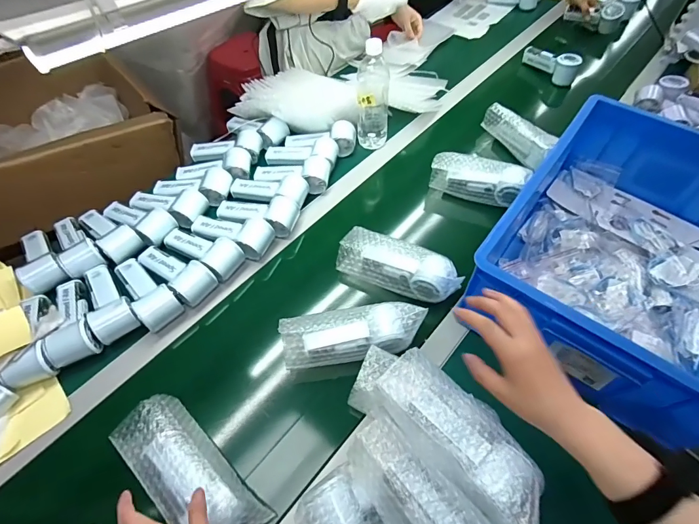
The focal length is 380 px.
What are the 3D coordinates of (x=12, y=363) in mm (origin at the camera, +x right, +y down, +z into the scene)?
(-465, 139, 527)

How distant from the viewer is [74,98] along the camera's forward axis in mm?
1263

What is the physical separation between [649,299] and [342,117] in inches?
25.81

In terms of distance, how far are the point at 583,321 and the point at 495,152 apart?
58.5cm

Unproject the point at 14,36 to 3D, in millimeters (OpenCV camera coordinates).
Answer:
(-254, -172, 290)

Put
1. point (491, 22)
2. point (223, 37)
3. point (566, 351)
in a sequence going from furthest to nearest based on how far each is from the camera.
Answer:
point (223, 37)
point (491, 22)
point (566, 351)

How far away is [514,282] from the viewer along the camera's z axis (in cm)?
47.1

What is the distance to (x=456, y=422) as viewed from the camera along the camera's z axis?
1.370 ft

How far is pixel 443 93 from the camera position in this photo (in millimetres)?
970

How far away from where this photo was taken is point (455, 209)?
2.685 feet

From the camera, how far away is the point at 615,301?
587 mm

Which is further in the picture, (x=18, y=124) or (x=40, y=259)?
(x=18, y=124)

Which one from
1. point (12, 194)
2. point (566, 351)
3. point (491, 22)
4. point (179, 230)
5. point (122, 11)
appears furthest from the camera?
point (491, 22)

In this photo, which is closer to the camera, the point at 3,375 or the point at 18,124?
the point at 3,375

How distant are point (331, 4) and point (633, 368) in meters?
0.87

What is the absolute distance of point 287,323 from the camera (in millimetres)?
554

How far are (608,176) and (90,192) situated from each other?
1203 mm

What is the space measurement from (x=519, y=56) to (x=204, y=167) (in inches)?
35.51

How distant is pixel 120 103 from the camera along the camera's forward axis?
1.31 m

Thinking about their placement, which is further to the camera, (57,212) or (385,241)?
(57,212)

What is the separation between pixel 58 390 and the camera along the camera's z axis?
0.56 metres

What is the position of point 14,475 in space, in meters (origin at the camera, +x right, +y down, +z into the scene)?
(-0.448, 0.286, 0.512)

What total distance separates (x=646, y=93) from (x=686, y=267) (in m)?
0.51
